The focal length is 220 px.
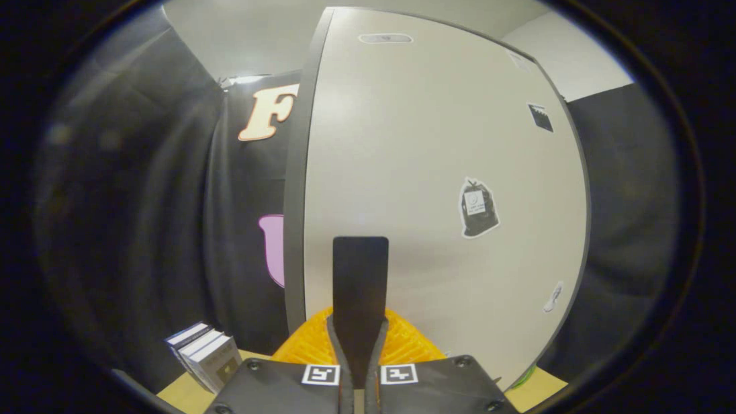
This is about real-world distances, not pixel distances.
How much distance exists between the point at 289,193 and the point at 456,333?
190mm

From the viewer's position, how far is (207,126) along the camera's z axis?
643mm

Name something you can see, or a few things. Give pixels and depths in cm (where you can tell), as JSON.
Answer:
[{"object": "dark bag", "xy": [479, 208], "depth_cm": 16.4}, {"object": "dark edge strip", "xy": [298, 187], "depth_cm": 15.5}, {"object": "smaller dark square sticker", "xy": [540, 118]}, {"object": "shoe cabinet", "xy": [434, 187], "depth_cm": 16.3}, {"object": "small pale sticker", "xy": [553, 296]}]

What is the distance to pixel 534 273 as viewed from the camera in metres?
0.161

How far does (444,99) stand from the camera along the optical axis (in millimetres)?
175

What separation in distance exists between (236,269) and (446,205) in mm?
700

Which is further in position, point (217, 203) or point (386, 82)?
point (217, 203)

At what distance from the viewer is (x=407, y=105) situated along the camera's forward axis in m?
0.171

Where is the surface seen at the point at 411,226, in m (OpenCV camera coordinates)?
(0.032, 0.016, 0.157)

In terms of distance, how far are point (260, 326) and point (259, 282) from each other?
0.186 metres

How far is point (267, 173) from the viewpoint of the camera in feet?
2.251

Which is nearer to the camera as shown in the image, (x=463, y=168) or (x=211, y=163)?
(x=463, y=168)

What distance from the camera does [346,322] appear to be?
10.4cm

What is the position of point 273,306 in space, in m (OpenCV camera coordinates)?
(-0.298, 0.358, 0.585)

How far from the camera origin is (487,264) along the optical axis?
0.158 meters

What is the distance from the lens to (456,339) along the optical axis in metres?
0.146

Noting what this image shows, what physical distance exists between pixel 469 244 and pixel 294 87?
0.980 m
